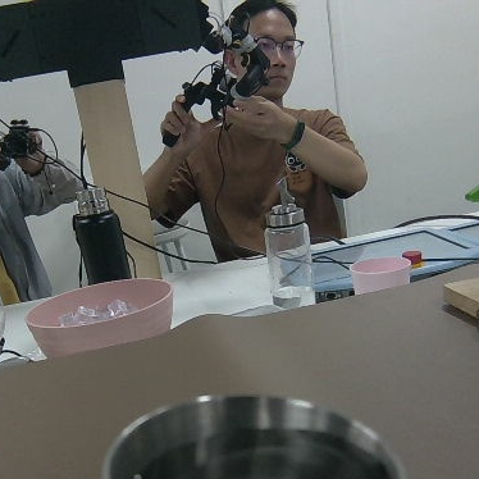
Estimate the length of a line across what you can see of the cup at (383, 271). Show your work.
Actual size ≈ 7.2 cm
Endpoints: (353, 279), (410, 266)
Size in the image = √((410 − 353)² + (279 − 266)²) = 58 px
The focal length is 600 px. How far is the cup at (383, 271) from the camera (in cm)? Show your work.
Distance = focal length × actual size / size in the image = 600 × 7.2 / 58 = 74.5 cm
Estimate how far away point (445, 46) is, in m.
2.45
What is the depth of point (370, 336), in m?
0.50
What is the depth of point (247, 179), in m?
1.51
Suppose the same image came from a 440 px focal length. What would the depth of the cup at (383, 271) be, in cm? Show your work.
Distance = focal length × actual size / size in the image = 440 × 7.2 / 58 = 54.6 cm
